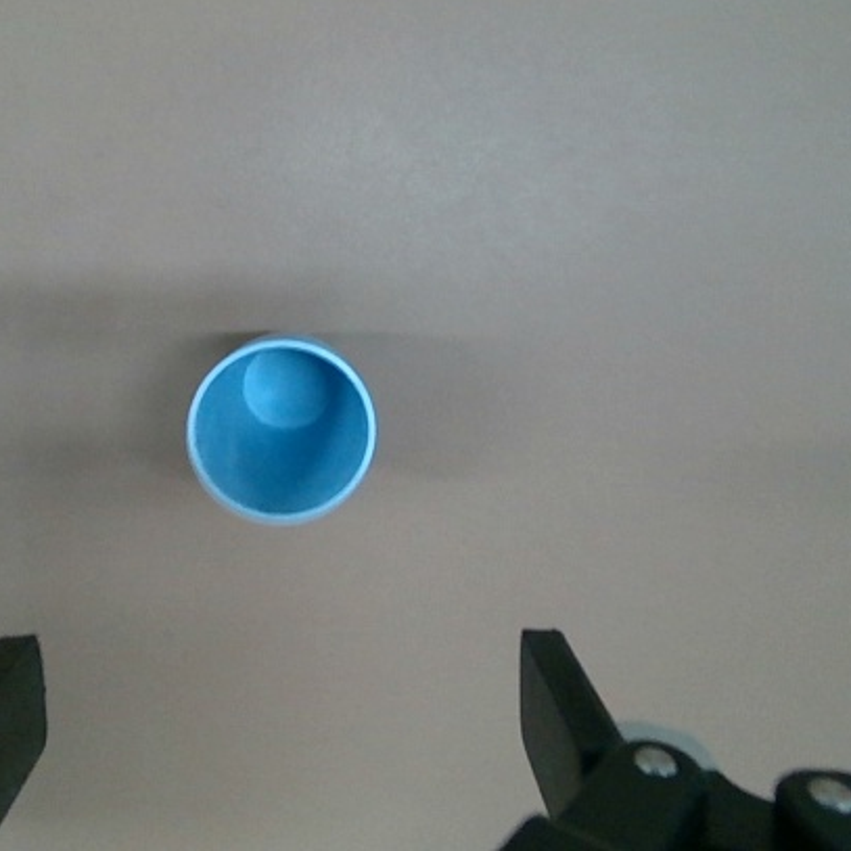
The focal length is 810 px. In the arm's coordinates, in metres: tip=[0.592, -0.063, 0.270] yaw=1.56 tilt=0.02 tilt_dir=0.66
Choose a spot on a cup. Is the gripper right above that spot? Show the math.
Cup: pixel (283, 435)
Where the gripper would land: (303, 400)
Gap right in the picture ≈ -0.010 m
Gap up in the picture ≈ -0.018 m
Picture right, in the arm's axes = (cos(yaw), sin(yaw)) = (cos(1.56), sin(1.56)) = (0.011, 1.000)
Picture up, in the arm's axes = (-sin(yaw), cos(yaw)) = (-1.000, 0.011)
Move = gap right × picture right + gap up × picture up = -0.010 × (0.011, 1.000) + (-0.018) × (-1.000, 0.011) = (0.018, -0.010) m
Goal = tip + move = (0.592, -0.063) + (0.018, -0.010) = (0.610, -0.073) m
Length of the move = √(0.018² + (-0.010)²) = 0.021 m
Lined up (within 0.02 m)? 0.021 ≥ 0.02, so no
